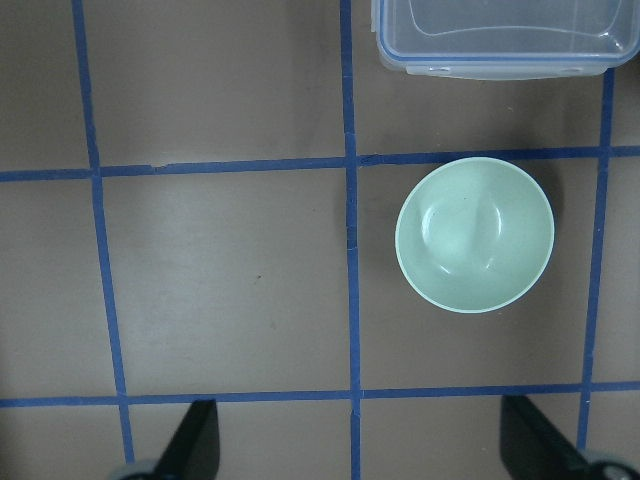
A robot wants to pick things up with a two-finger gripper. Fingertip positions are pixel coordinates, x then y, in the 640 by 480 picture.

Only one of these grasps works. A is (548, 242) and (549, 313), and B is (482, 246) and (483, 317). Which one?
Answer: B

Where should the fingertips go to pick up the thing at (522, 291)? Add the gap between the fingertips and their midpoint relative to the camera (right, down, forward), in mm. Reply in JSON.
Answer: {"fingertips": [[481, 204], [511, 155]], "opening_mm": 49, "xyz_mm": [155, -53, 415]}

